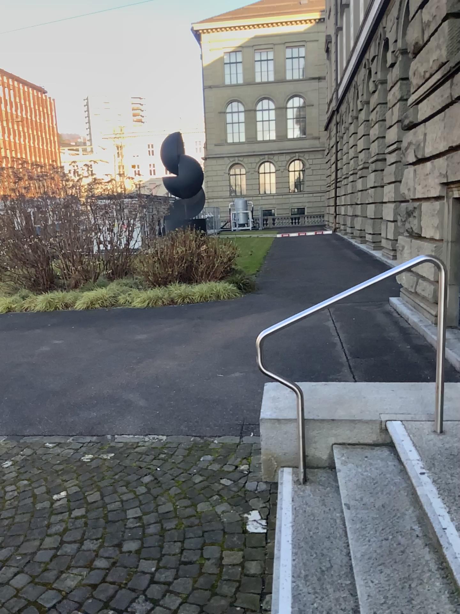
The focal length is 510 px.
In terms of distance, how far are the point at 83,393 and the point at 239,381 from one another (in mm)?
1474

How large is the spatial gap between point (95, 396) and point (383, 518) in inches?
123

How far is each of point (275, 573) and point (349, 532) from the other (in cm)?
37

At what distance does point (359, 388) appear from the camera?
3.34m

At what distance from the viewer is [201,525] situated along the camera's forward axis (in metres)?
2.71

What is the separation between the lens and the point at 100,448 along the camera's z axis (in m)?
3.71

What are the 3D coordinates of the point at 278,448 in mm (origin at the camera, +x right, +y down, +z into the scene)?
(299, 904, 3104)

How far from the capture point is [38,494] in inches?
122

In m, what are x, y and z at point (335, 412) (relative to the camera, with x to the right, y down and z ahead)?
(0.65, 0.69, 3.12)

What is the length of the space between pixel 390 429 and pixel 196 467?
1.31m

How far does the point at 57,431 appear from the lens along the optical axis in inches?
160

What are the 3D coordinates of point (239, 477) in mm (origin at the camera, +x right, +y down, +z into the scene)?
(65, 1093, 3143)

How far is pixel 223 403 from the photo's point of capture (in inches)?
175

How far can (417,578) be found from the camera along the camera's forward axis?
1.90m

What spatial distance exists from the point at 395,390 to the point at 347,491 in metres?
1.01

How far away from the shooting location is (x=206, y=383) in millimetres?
4887

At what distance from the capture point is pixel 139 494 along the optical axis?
3.06 metres
